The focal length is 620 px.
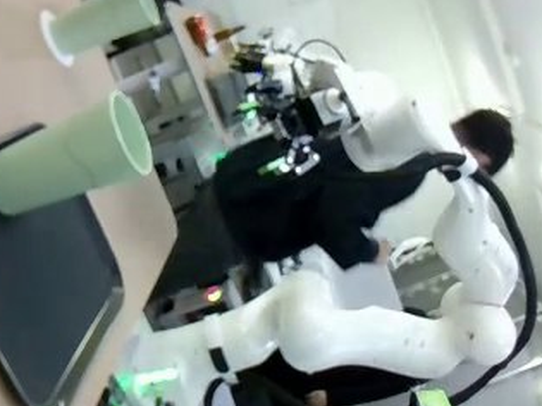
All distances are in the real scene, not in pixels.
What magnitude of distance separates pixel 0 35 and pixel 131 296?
409 millimetres

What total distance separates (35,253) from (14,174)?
11.5cm

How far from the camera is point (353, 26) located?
5.139m

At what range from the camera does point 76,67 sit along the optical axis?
1.024 m

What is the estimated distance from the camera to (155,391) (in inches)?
41.85

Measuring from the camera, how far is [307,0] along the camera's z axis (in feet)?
16.685

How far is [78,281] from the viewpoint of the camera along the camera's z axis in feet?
2.340

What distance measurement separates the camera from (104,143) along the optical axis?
538 millimetres

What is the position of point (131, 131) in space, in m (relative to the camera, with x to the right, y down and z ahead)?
(-0.136, -0.071, 0.601)

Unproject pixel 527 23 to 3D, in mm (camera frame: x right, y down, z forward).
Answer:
(1714, -1159, 3771)

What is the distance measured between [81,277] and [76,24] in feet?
1.275

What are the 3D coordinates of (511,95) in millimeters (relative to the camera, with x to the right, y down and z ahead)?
(1797, -779, 4351)

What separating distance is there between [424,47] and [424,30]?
0.151 m

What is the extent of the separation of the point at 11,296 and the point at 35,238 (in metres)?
0.099

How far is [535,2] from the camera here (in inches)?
140.46

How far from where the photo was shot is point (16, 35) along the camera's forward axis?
83.7 centimetres

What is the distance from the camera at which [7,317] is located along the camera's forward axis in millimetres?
553
